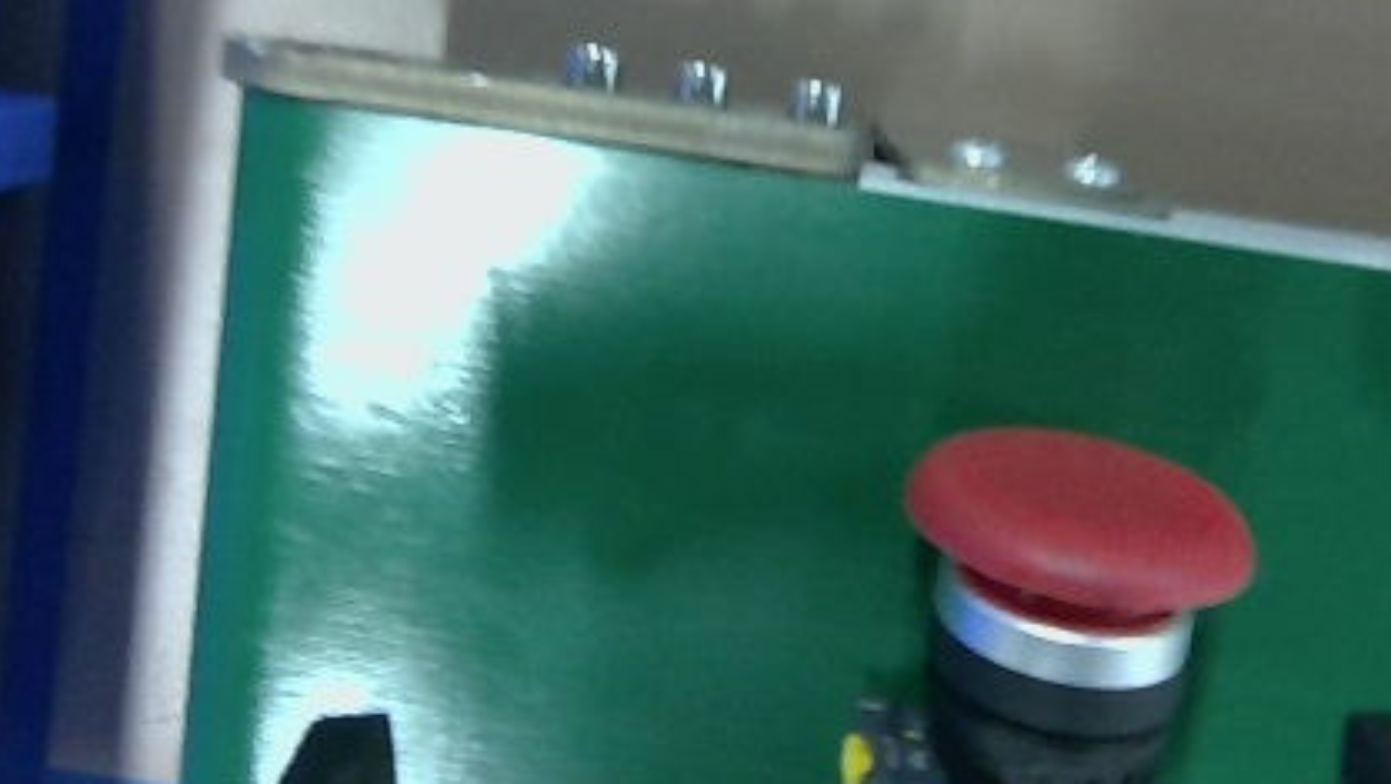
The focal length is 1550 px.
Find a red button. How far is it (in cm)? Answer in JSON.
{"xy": [1082, 532], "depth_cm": 18.2}
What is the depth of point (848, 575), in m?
0.200
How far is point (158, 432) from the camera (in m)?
0.268
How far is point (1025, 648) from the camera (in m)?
0.184
